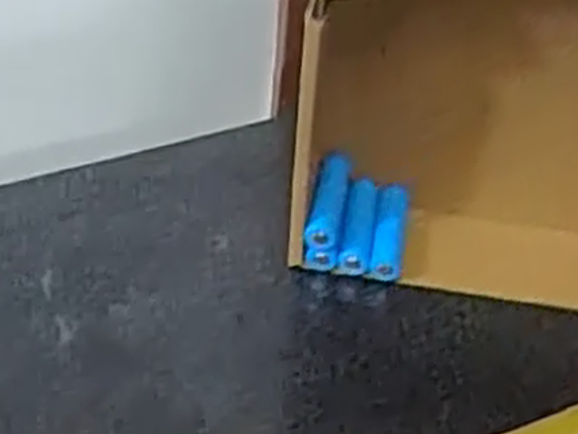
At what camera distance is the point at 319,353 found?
0.432 metres

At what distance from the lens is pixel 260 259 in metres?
0.458

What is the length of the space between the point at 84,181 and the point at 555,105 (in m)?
0.221

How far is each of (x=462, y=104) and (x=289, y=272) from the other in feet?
0.355

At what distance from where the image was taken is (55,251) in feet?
1.497

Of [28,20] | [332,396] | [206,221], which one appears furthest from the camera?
[28,20]

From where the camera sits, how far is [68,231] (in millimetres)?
463

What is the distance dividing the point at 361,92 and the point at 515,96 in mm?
68

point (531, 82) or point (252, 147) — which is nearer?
point (531, 82)

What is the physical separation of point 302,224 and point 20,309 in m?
0.126

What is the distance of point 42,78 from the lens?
0.736m

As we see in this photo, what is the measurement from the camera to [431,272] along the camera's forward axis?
1.522 feet

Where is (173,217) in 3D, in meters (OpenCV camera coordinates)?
(-0.053, 0.000, 0.471)

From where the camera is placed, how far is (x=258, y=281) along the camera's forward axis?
45.3 centimetres

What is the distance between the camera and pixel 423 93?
1.505 feet

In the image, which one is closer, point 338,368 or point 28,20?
point 338,368

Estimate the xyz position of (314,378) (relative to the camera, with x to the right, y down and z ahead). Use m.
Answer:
(0.011, 0.067, 0.425)

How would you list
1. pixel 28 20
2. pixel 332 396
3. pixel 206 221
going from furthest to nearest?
1. pixel 28 20
2. pixel 206 221
3. pixel 332 396

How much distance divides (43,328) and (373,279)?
14.5cm

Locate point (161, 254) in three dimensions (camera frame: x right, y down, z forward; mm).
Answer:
(-57, 16, 454)

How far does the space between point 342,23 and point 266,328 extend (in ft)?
0.437

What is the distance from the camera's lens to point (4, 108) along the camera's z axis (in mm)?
750
